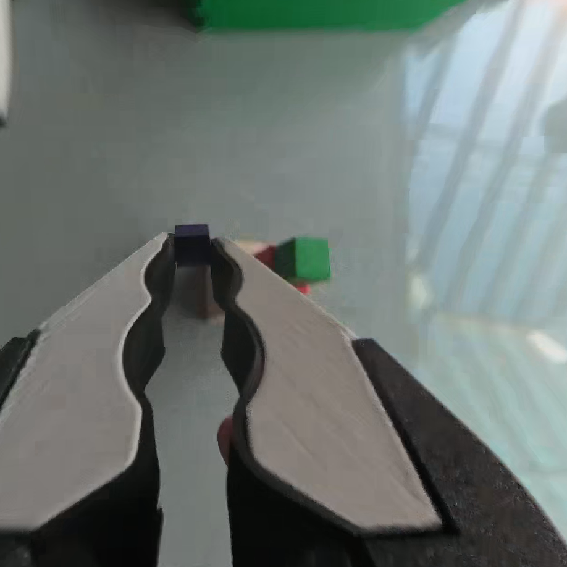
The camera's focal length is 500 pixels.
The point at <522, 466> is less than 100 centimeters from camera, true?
yes
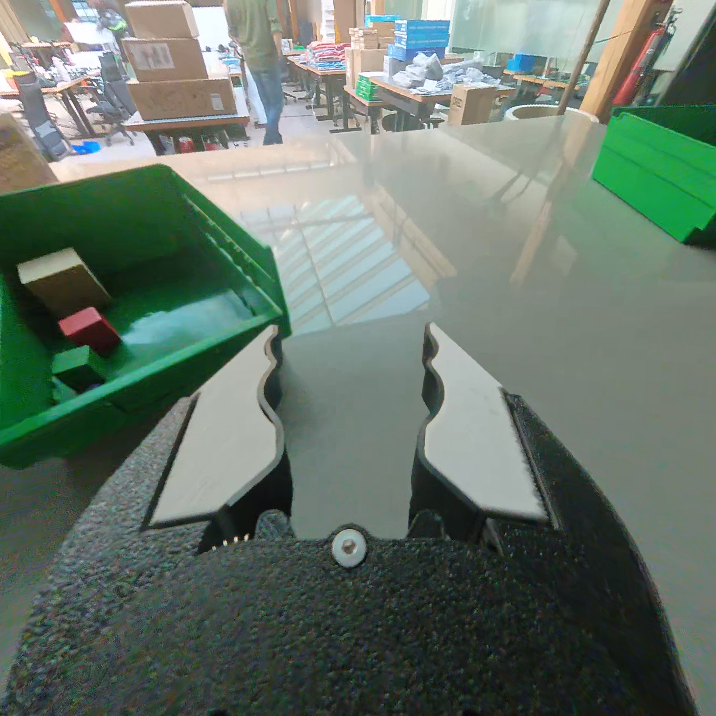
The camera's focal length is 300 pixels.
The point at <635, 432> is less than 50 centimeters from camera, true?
yes
